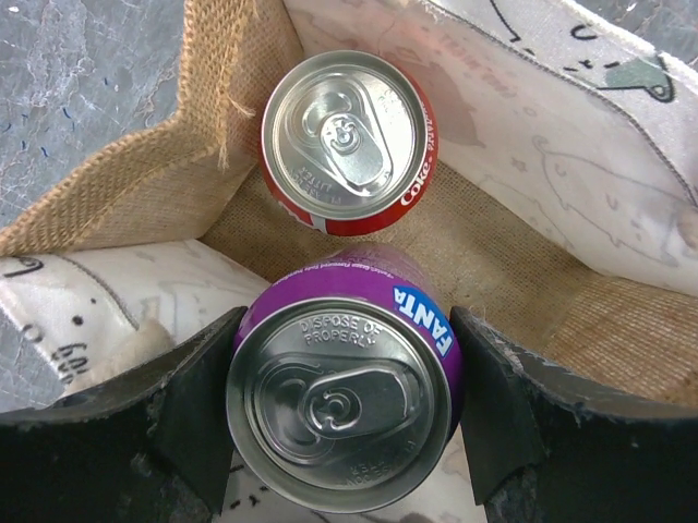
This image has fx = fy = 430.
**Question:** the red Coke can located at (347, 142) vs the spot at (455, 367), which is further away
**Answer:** the red Coke can located at (347, 142)

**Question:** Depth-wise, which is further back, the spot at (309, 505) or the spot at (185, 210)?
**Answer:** the spot at (185, 210)

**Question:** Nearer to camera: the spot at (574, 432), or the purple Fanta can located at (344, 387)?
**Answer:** the spot at (574, 432)

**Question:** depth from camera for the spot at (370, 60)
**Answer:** ~0.135 metres

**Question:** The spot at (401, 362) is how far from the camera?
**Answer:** ~0.097 metres

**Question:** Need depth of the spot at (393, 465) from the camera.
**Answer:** ~0.100 metres

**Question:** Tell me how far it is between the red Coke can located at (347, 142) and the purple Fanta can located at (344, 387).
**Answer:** ~0.078 metres

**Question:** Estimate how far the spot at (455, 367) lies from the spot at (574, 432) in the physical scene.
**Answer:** ~0.042 metres

